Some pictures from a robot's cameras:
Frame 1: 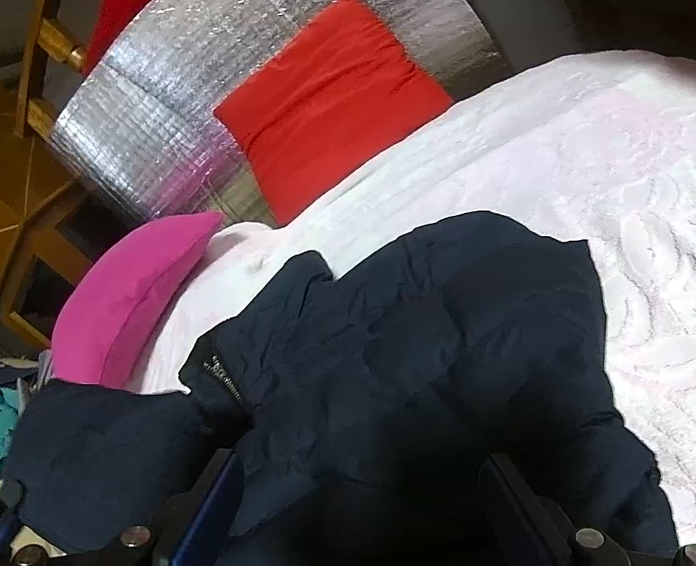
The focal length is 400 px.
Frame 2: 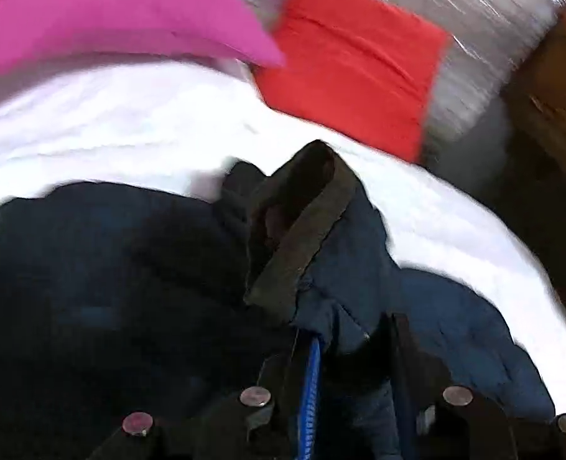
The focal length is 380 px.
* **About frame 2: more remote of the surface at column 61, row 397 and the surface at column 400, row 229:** The surface at column 400, row 229.
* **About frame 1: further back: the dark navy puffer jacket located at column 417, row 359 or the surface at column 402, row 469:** The dark navy puffer jacket located at column 417, row 359.
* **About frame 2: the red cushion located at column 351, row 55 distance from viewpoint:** 714 millimetres.
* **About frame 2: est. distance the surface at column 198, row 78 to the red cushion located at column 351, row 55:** 389 millimetres.
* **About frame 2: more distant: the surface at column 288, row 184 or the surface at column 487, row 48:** The surface at column 487, row 48.
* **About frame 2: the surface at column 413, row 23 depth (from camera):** 751 millimetres.
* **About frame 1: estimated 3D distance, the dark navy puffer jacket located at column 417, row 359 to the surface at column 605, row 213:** 170 millimetres.
